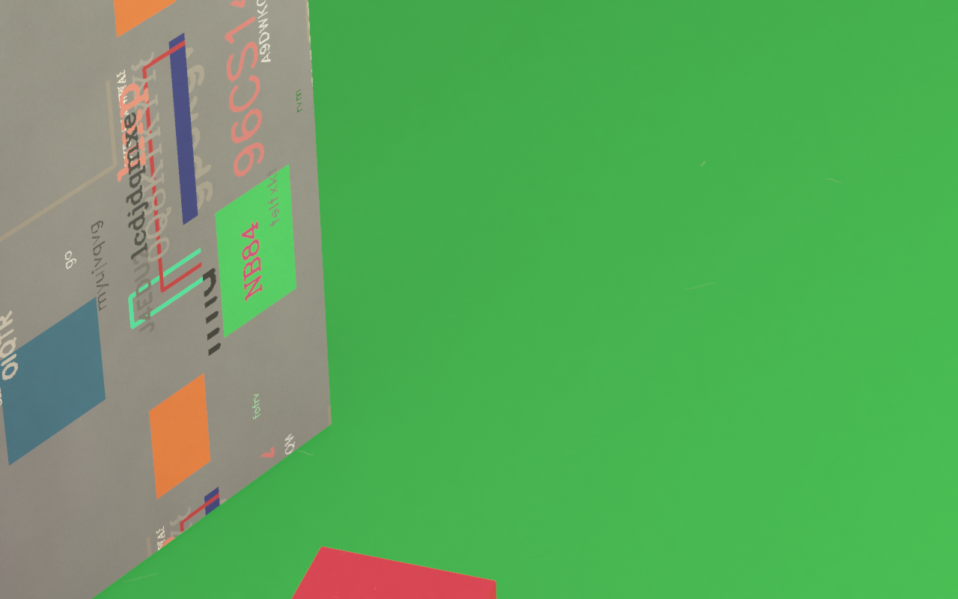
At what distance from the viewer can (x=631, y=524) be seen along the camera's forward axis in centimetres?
128.3

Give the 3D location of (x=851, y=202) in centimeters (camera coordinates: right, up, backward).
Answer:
(12.2, 3.2, -141.4)

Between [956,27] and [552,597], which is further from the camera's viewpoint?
[956,27]

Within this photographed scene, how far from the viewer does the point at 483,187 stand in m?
1.426

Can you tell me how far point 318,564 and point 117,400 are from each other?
0.085 m

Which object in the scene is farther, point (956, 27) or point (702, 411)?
point (956, 27)

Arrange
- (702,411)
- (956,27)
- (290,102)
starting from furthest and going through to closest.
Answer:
(956,27), (702,411), (290,102)

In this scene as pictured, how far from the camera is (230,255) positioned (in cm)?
125.1

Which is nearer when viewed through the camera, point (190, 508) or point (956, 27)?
point (190, 508)

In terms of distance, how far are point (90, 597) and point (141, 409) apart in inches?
2.33

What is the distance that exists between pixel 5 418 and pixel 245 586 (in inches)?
4.14

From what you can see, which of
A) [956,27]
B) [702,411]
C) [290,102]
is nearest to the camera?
[290,102]

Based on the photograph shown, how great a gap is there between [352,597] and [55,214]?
132 millimetres

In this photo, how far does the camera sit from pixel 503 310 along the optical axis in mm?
1371

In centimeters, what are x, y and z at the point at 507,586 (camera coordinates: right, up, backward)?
(0.8, -8.4, -126.1)

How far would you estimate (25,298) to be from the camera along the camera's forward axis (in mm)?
1183

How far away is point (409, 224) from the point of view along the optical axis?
1.410 m

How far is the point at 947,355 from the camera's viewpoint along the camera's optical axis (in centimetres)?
134.7

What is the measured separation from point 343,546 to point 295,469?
0.040 meters

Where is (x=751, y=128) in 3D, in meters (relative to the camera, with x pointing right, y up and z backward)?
(0.091, 0.057, -1.451)

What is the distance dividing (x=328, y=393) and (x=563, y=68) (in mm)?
211

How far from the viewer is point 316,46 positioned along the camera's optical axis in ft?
4.915

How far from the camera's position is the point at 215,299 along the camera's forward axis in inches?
49.33
